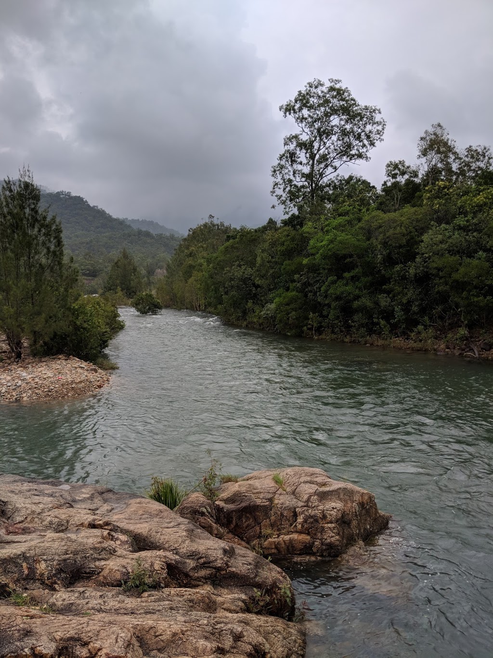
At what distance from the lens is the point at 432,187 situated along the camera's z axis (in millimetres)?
36031

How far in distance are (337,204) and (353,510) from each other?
41.8m

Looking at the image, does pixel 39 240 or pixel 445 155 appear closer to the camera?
pixel 39 240

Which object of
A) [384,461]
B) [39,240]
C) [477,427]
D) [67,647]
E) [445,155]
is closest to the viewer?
[67,647]

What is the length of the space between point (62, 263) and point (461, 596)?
22754mm

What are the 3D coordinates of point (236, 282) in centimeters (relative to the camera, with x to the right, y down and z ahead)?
(-122, -572, 5425)

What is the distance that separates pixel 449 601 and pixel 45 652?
224 inches

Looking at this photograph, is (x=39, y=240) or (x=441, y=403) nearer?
(x=441, y=403)

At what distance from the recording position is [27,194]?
22.1 m

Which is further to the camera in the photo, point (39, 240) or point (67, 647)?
point (39, 240)

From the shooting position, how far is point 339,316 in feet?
122

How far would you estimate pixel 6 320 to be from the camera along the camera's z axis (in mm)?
21359

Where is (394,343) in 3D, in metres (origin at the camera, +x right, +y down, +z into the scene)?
(10.96, 1.10, 32.44)

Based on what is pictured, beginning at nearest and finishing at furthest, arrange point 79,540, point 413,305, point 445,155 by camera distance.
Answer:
point 79,540 < point 413,305 < point 445,155

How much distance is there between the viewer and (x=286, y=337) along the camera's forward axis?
132 ft

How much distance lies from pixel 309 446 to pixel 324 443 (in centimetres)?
53

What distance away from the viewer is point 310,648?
5.52 meters

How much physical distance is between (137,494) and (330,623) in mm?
4648

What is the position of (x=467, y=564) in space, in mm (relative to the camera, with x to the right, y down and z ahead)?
(3751, 3992, 7430)

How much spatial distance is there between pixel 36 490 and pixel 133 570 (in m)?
3.91

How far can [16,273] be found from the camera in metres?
22.1

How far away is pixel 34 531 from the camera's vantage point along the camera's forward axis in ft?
19.9

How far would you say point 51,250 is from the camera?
23.0 m
